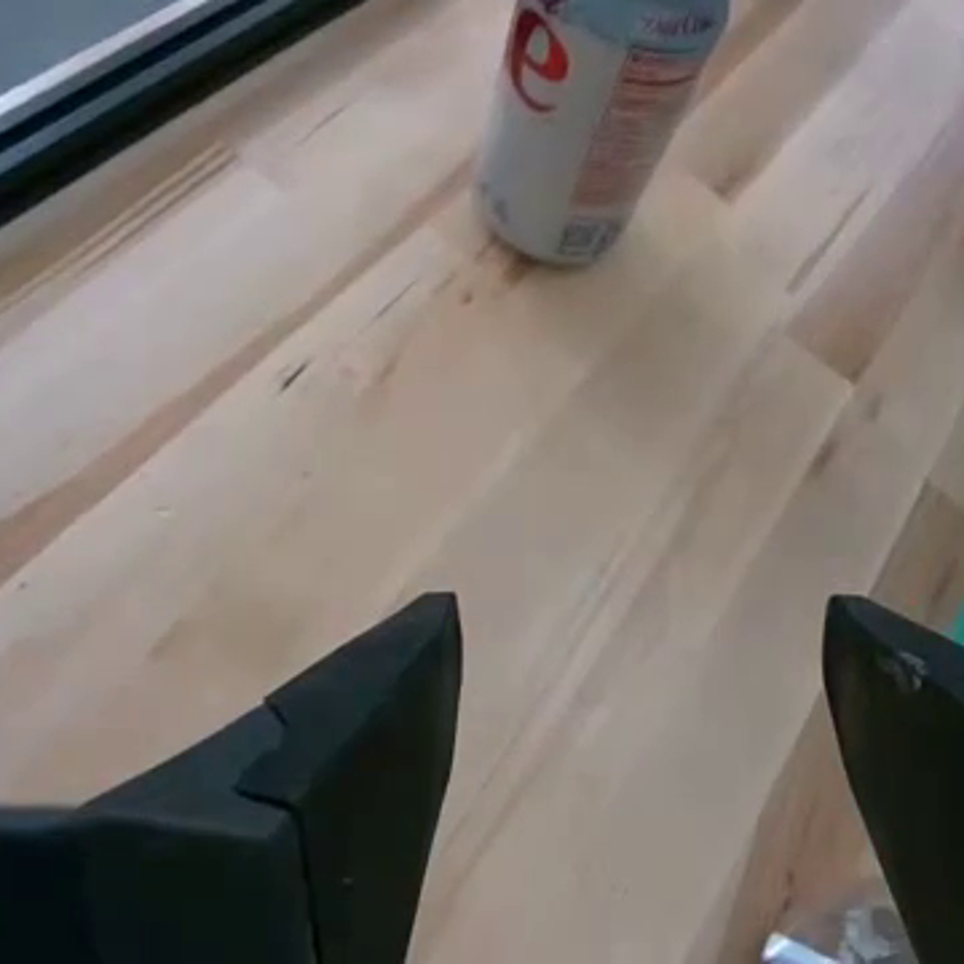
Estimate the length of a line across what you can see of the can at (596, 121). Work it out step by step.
True size: about 6.0 cm
Edges: (496, 98), (668, 138)
Size in pixels = sqrt((668 - 496)^2 + (138 - 98)^2) = 177 px
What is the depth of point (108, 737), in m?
0.238
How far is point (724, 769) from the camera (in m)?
0.282
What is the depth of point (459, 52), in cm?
38.6
